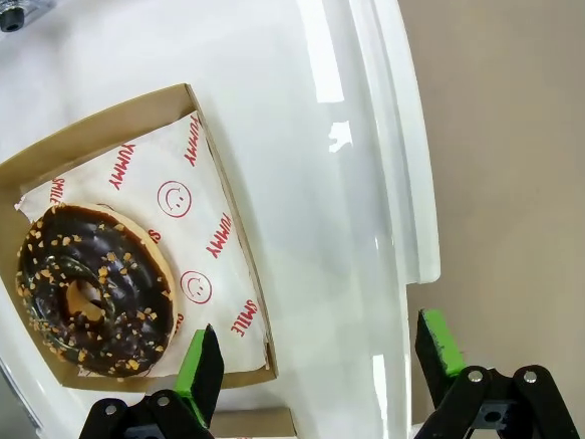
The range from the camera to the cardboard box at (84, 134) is 14.4 centimetres.
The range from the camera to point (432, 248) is 14.6 centimetres.
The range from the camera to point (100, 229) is 15.3 centimetres.
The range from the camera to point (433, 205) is 14.1 centimetres.
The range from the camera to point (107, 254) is 15.2 centimetres.
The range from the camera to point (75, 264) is 15.2 centimetres.
